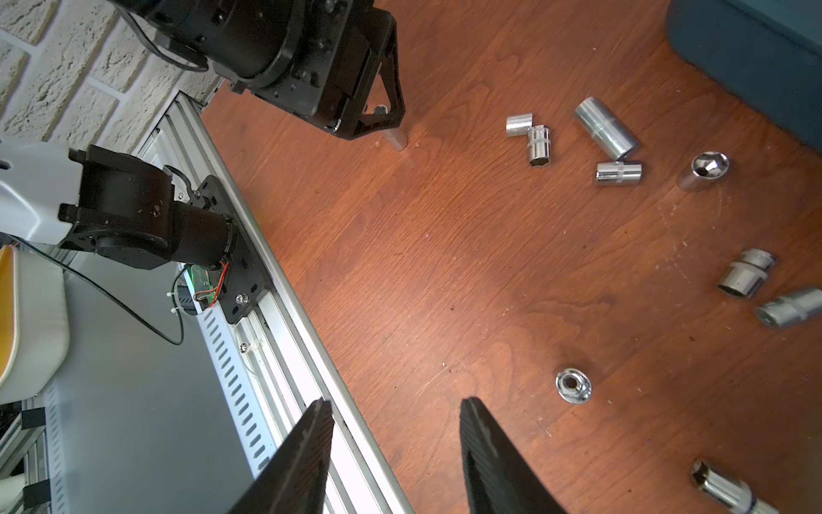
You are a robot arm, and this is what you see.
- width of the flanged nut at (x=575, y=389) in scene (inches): 0.8
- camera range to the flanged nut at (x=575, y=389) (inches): 7.1
